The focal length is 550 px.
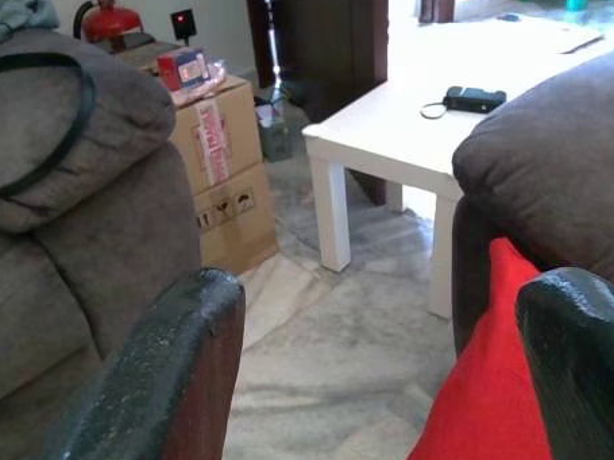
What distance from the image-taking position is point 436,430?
527 millimetres

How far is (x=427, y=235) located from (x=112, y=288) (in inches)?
29.91

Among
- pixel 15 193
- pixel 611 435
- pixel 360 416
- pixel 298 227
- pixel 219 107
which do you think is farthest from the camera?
pixel 298 227

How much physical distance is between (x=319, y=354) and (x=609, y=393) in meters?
1.014

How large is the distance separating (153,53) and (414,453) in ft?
3.230

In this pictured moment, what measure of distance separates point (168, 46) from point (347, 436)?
0.882m

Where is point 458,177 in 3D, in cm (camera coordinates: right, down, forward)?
(16.3, -5.7, 58.3)

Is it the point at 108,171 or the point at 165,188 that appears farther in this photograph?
the point at 165,188

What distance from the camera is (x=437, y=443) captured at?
0.519m

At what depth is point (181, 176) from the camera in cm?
84.3

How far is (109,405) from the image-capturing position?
2.39 inches

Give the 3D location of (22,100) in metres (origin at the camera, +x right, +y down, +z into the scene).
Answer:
(-0.363, -0.164, 0.725)

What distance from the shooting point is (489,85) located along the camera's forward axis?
1.169 m

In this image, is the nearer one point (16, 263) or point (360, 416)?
point (16, 263)

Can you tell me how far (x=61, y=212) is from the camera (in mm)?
715

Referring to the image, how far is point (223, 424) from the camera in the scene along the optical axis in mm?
89

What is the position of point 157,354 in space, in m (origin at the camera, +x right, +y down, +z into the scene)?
(-0.019, 0.016, 0.069)

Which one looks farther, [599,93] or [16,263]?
[16,263]

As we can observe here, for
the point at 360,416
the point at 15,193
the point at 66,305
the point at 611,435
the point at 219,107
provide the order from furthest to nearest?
the point at 219,107, the point at 360,416, the point at 66,305, the point at 15,193, the point at 611,435

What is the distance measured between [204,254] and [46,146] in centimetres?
52.4

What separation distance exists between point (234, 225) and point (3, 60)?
0.529m

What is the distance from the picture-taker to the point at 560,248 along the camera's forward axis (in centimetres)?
49.7

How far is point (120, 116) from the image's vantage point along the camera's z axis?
714mm
